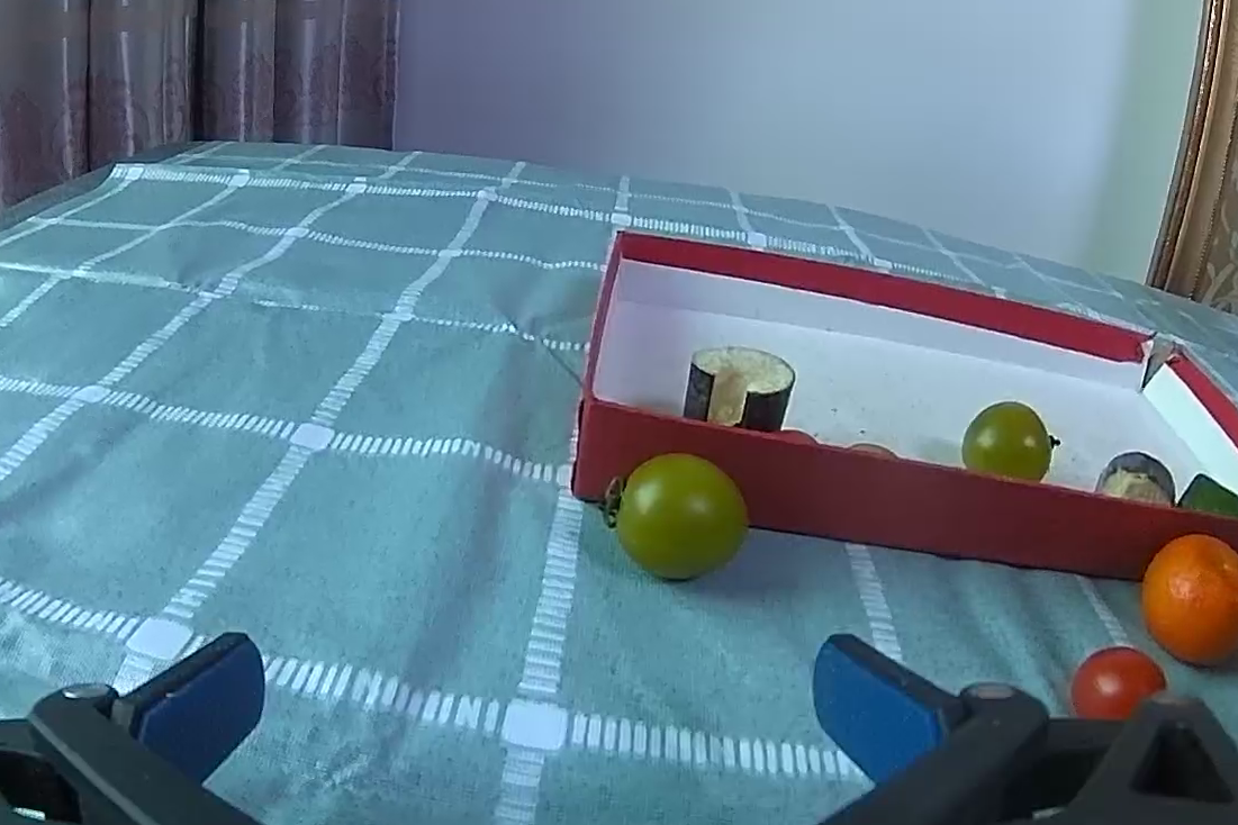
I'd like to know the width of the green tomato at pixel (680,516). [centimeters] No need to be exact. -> around 4 cm
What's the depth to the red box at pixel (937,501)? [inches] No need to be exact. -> around 9 in
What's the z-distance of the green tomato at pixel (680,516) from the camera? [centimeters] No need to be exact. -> around 21 cm
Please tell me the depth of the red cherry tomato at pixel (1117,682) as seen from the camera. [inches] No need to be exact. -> around 7 in
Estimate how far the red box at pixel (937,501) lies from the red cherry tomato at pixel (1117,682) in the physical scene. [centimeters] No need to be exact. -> around 8 cm
